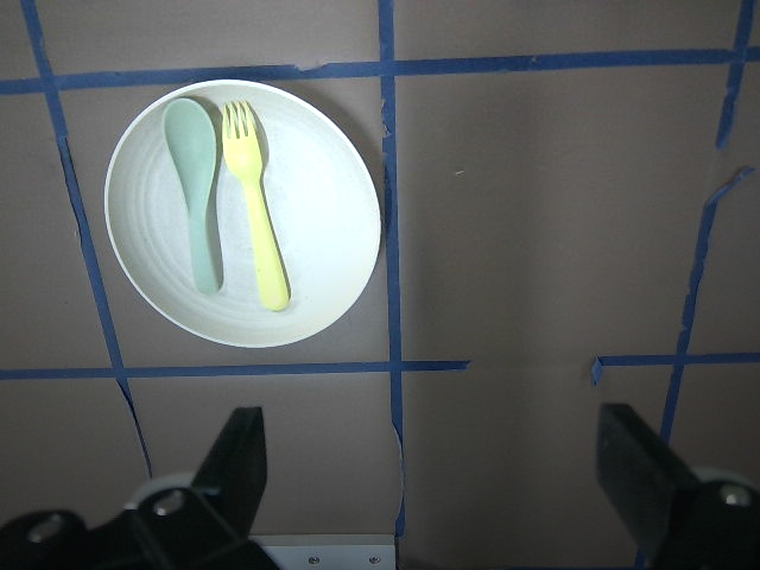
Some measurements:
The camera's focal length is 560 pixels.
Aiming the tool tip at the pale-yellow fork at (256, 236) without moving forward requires 117 millimetres to the left and 19 millimetres up.
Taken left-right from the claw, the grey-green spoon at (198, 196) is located 156 millimetres to the left.
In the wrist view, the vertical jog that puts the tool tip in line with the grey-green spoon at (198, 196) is 49 millimetres up.
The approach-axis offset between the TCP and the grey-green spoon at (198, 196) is 256 millimetres.
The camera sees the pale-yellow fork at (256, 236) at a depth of 417 millimetres.
